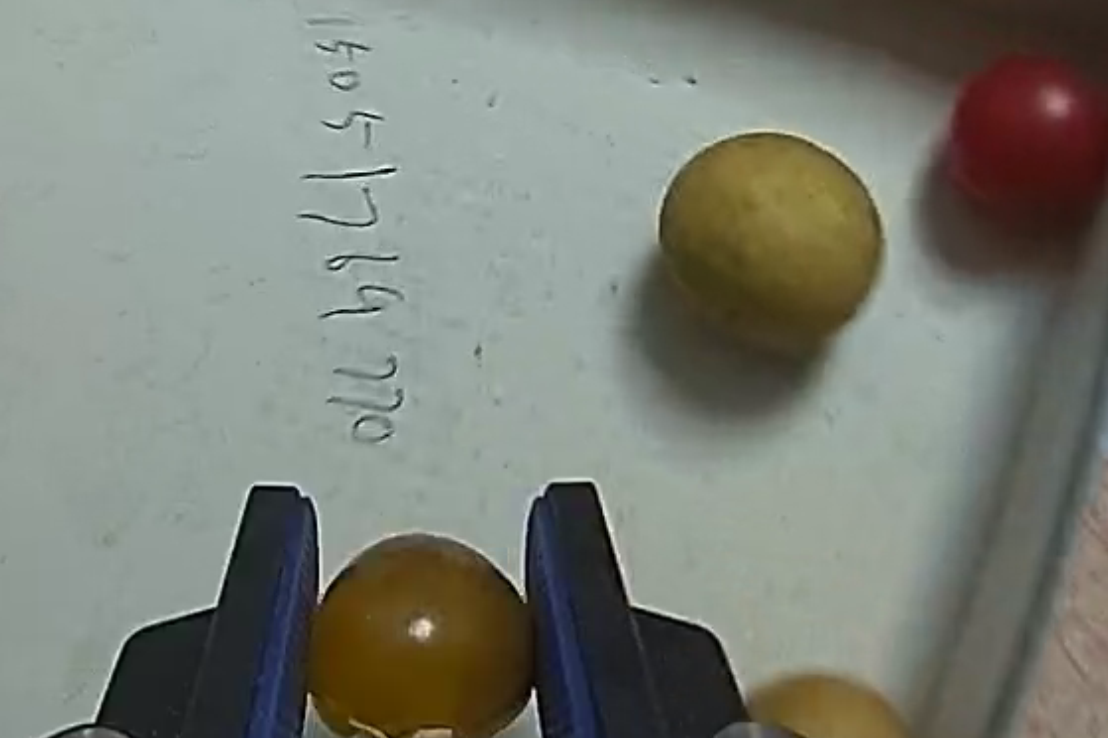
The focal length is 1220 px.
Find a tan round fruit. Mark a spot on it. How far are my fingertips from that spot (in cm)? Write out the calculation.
Where the fingertips would meet: pixel (423, 555), depth: about 12.9 cm
Tan round fruit: pixel (768, 231), depth: about 13.5 cm
Forward = object depth - fingertip depth = 13.5 - 12.9 = 0.6 cm
Right of the fingertips: about 3.9 cm
Down from the fingertips: about -3.5 cm
Total distance = sqrt(forward^2 + right^2 + down^2) = sqrt(0.6^2 + 3.9^2 + (-3.5)^2) = 5.3 cm
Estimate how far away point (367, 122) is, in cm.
17.6
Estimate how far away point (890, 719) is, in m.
0.12
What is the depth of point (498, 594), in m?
0.11
